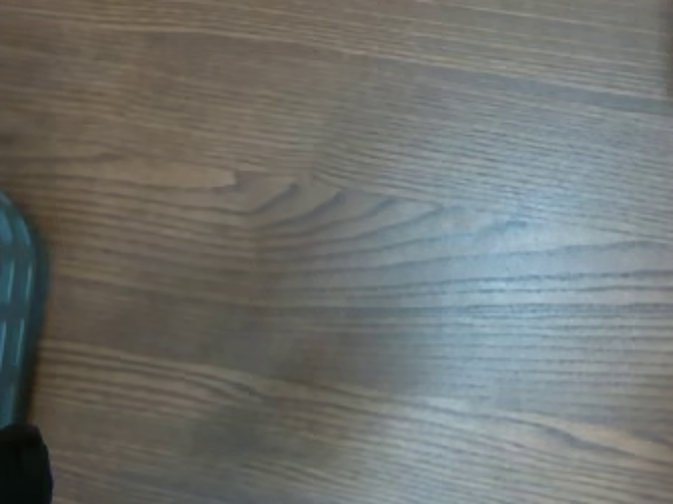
> Is distance camera to pixel x=380, y=21 smaller than 700 millimetres?
yes
> depth of pixel x=71, y=143
Answer in mm. Spell it out.
four hundred thirty-one millimetres
> What depth would a depth sensor at the camera report for pixel x=330, y=280? Answer in mm. Spell it out.
four hundred fifteen millimetres
> How far is pixel x=667, y=258 to pixel x=330, y=280? Answer in mm. Spell it out.
two hundred sixteen millimetres
> How far is pixel x=380, y=21 from pixel x=238, y=3? Answer in mm. Spell it out.
ninety-five millimetres
